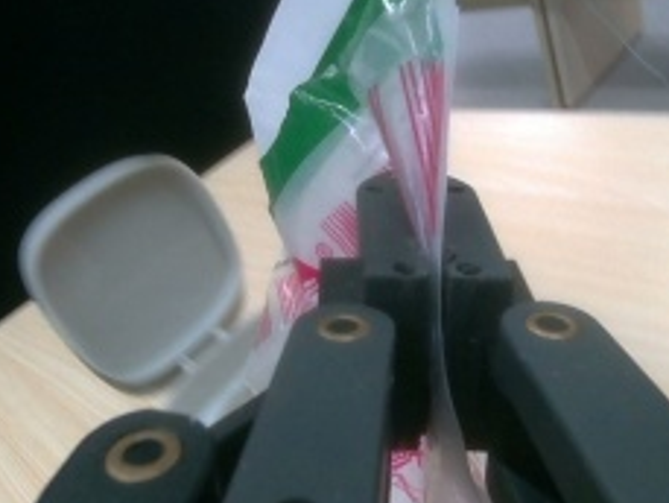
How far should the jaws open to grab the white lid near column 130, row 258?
7.3 centimeters
